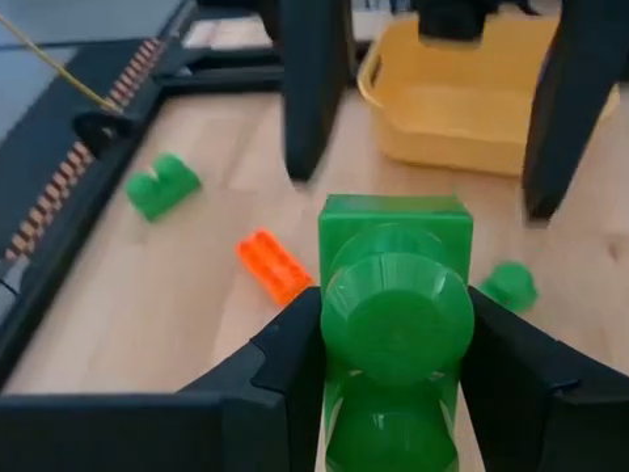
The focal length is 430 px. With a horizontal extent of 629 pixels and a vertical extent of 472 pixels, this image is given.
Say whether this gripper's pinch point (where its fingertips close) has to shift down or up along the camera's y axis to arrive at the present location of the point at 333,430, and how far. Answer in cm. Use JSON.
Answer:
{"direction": "down", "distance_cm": 2.1}

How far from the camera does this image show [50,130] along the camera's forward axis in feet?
7.030

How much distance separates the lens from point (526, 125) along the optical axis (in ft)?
1.310

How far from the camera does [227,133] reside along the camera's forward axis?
487mm

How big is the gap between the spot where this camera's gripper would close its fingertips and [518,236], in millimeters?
272

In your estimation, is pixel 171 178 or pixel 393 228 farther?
pixel 171 178

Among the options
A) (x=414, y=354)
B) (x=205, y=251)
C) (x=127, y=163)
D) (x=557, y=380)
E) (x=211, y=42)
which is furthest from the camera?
(x=211, y=42)

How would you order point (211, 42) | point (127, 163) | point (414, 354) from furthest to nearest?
1. point (211, 42)
2. point (127, 163)
3. point (414, 354)

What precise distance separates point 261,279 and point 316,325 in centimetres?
25.8

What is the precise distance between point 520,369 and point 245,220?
353 millimetres

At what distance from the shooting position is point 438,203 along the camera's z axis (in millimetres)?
101

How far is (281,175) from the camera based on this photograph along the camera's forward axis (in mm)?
430

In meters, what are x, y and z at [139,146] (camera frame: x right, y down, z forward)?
(-0.197, -0.101, 0.498)

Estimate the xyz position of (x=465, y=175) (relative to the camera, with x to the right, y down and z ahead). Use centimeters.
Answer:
(14.1, -5.7, 38.4)

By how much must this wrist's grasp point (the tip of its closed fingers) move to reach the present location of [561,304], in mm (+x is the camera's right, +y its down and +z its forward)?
(162, 30, 187)

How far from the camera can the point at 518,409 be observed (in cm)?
6.6

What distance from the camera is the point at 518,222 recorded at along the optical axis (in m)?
0.343

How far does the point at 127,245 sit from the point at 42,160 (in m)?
1.933

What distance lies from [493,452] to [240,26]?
2.085ft

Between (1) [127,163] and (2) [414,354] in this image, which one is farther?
(1) [127,163]

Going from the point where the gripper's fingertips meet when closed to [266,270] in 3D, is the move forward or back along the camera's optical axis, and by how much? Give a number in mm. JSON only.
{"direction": "forward", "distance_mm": 233}

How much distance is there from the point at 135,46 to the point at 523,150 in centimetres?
274.9

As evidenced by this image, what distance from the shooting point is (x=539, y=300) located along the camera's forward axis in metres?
0.300

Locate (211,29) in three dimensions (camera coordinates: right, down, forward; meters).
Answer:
(-0.144, -0.292, 0.614)

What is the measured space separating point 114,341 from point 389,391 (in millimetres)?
321

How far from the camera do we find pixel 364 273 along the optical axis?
3.16 inches

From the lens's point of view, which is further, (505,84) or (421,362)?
(505,84)
